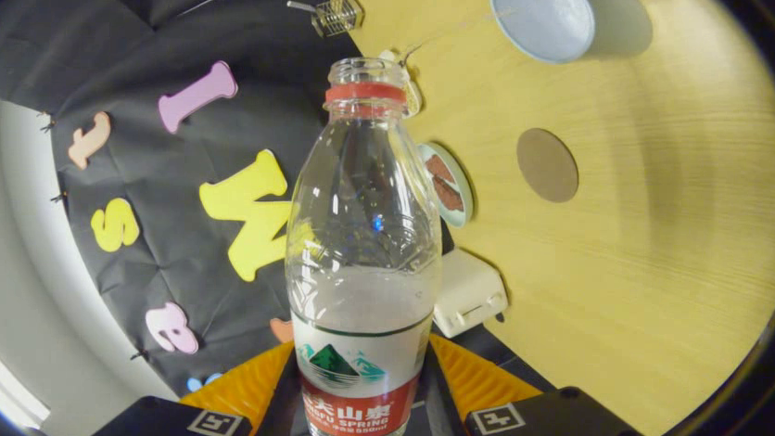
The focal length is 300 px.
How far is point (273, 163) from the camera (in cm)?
83.2
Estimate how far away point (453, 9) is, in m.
0.30
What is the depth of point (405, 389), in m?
0.11
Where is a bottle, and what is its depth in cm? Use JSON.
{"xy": [366, 232], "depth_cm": 9.4}
